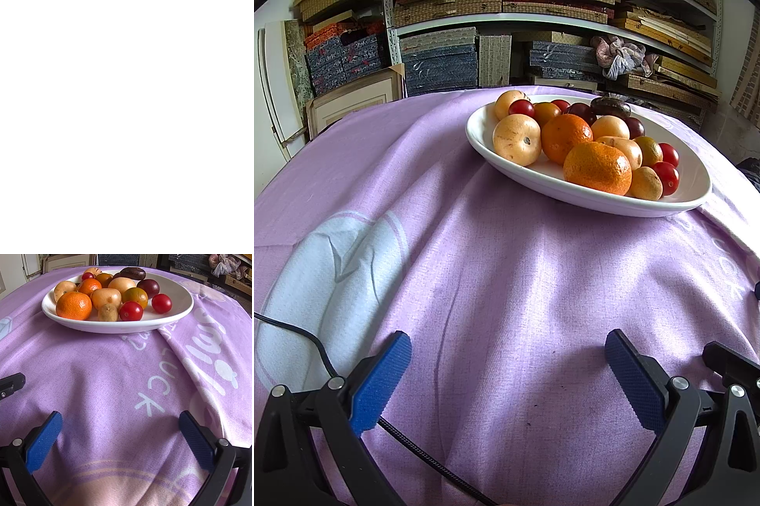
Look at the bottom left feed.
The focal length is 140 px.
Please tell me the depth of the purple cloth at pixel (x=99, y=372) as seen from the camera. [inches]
approximately 4.7 in

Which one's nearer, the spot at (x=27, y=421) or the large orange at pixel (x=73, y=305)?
the spot at (x=27, y=421)

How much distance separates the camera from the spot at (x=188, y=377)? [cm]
approximately 12.2 cm

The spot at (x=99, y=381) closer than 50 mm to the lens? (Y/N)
N

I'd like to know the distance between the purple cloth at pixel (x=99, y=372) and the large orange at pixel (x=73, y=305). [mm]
approximately 88 mm

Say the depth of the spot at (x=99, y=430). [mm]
approximately 93 mm

